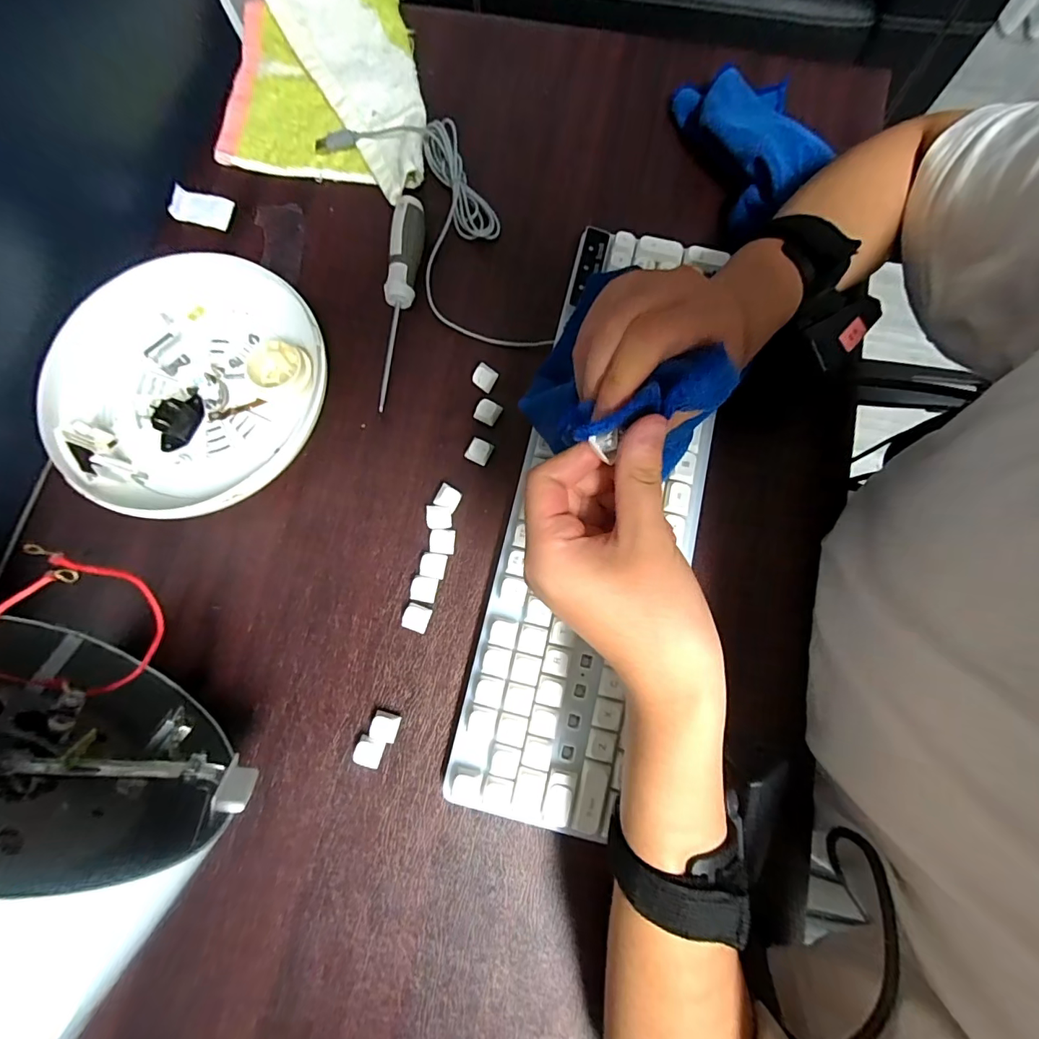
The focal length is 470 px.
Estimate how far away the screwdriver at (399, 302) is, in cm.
37.1
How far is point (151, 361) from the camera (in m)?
0.340
